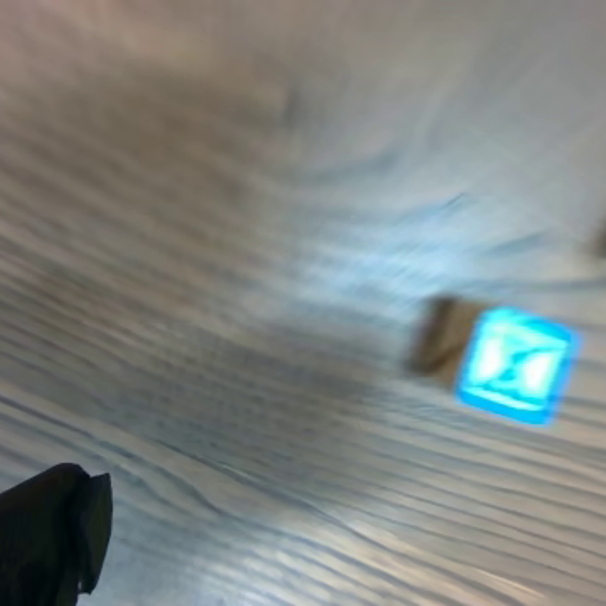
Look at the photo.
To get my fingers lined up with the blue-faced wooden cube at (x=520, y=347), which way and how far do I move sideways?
Maybe 0.05 metres to the right.
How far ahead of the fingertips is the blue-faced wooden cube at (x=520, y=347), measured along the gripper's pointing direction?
0.07 metres along the approach axis.
